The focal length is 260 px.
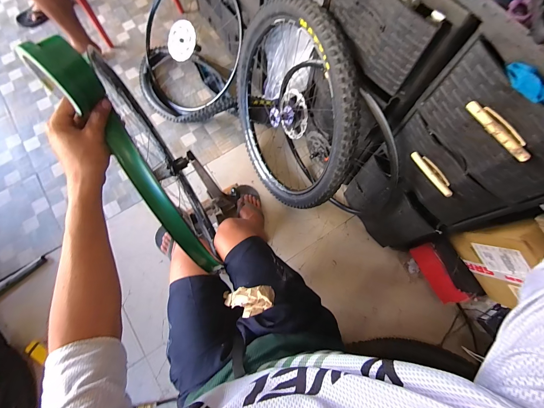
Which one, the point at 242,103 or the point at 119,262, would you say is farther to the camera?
the point at 242,103

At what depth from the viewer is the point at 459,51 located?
20.08 inches

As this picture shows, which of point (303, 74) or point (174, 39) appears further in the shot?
point (174, 39)

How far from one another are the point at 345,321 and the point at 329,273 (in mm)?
198

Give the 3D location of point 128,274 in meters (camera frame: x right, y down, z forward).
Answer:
(-0.592, 0.292, 1.078)

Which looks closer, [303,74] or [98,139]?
[98,139]

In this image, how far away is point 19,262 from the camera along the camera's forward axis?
45.18 inches

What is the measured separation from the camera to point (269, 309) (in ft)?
1.863

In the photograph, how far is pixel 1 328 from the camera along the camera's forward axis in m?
1.051

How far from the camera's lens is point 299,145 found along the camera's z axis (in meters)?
1.273

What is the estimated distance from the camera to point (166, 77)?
1.432m

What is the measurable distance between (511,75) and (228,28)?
1.269 m

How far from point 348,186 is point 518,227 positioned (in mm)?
603

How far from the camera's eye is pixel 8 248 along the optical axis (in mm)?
1150

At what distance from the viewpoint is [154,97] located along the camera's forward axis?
1.322 meters

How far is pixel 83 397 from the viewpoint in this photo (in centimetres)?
27.8

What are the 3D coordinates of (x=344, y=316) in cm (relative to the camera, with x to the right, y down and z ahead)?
(30.0, 46.4, 107.3)

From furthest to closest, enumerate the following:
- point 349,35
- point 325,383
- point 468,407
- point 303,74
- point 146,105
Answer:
point 146,105 → point 303,74 → point 349,35 → point 325,383 → point 468,407

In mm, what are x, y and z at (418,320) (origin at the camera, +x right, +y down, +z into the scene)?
(604, 482, 1078)

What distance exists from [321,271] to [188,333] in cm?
69.4

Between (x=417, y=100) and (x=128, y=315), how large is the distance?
124.6cm

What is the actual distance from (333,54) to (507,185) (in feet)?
1.580

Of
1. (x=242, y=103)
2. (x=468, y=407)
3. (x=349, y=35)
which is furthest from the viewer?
(x=242, y=103)
